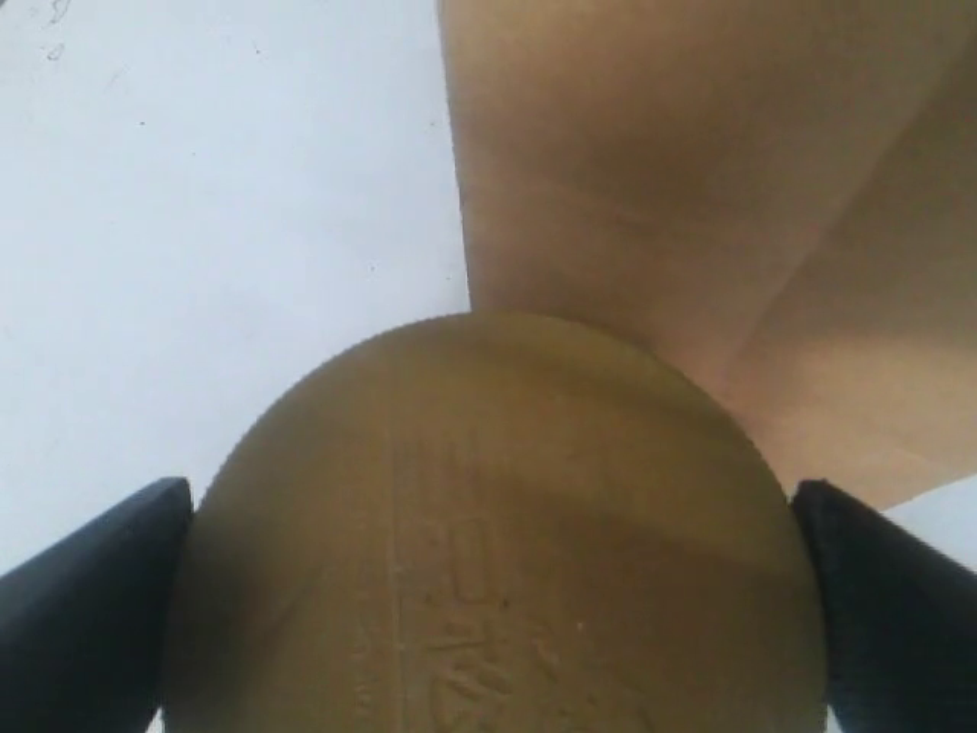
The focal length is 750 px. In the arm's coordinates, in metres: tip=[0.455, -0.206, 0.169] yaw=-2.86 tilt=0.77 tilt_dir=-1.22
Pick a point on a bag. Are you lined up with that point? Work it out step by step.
Bag: at (689, 200)
Where the gripper would land if lowered vertically: (497, 532)
Error right in the image ≈ 0.033 m
Error up in the image ≈ 0.053 m
Image right, in the arm's axes = (cos(yaw), sin(yaw)) = (cos(-2.86), sin(-2.86)) = (-0.961, -0.278)
Image up, in the arm's axes = (-sin(yaw), cos(yaw)) = (0.278, -0.961)
Move = error right * image right + error up * image up = 0.033 * (-0.961, -0.278) + 0.053 * (0.278, -0.961) = (-0.017, -0.060) m
Goal = tip + move = (0.455, -0.206) + (-0.017, -0.060) = (0.438, -0.266) m
Distance to move = sqrt((-0.017)^2 + (-0.060)^2) = 0.062 m
Lined up (within 0.02 m)? 0.062 >= 0.02, so no
